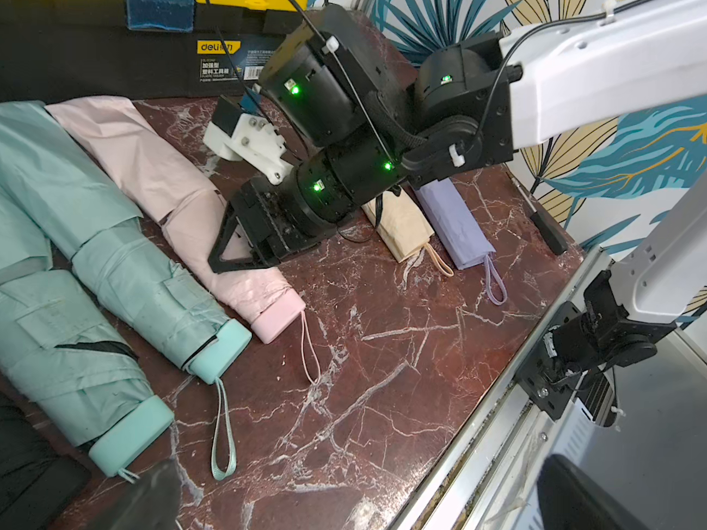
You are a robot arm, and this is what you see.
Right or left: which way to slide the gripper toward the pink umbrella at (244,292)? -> left
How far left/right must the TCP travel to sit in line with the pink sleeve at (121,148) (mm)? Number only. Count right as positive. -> -250
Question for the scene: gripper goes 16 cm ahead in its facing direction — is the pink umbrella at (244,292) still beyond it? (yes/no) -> yes
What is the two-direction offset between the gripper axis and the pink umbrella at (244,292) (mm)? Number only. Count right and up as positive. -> -112, -94
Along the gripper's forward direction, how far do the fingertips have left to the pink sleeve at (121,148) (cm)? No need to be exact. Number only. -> 33
